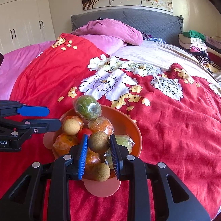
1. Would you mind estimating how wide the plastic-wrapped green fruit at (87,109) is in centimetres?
4.7 cm
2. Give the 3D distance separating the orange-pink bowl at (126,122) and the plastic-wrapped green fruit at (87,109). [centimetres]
6.8 cm
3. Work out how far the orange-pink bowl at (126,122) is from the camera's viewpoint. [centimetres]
16.7 cm
